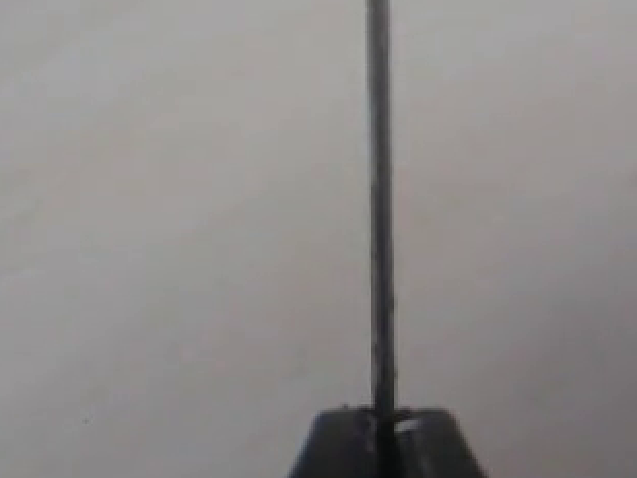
The range from the camera to the spot at (x=258, y=200) is 254mm.
The spot at (x=122, y=157) lies at a distance from the spot at (x=81, y=205) of about 16mm.
From the lens, the spot at (x=93, y=60) is about 280mm away.
The camera sees the spot at (x=289, y=50) at a depth of 263mm.
The depth of the spot at (x=450, y=213) is 239mm.
The z-distance from the camera to the spot at (x=81, y=205) is 268mm.
Looking through the camera, the spot at (x=118, y=25) is about 281mm away.
